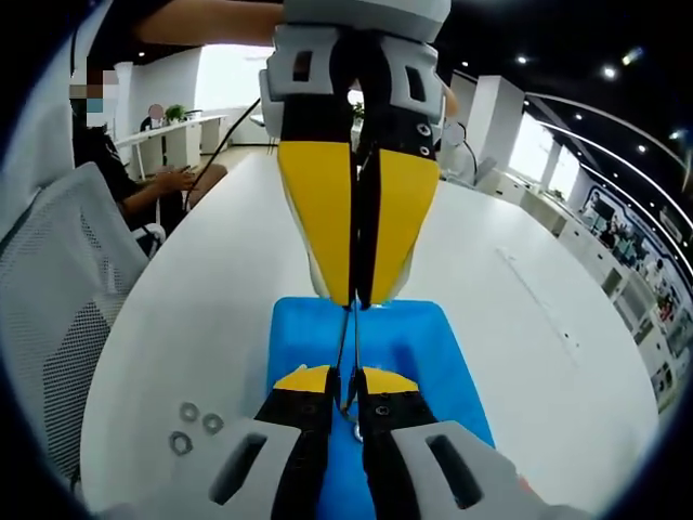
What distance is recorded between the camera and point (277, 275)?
0.235 meters

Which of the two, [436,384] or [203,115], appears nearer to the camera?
[436,384]

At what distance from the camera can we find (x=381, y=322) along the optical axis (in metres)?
0.169

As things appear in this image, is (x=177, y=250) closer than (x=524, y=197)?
Yes

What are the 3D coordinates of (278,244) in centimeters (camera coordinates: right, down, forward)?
(-8.8, -2.6, 28.0)

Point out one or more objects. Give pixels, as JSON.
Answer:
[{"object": "mesh chair", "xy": [53, 293]}]

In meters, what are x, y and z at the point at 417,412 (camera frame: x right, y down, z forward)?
(0.024, 0.052, 0.066)

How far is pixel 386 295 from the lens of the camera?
0.217 feet

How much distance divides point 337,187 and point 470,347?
0.716 ft

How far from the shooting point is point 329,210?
61mm

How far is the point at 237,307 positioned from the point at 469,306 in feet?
0.846

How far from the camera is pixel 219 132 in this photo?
2.981m

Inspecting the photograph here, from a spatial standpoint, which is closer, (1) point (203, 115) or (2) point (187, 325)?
(2) point (187, 325)

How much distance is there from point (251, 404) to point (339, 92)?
0.599ft

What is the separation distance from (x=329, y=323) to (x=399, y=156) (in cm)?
12.5

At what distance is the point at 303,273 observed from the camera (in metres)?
0.246

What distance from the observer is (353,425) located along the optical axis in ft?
0.423

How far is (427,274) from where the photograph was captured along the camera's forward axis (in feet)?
0.934
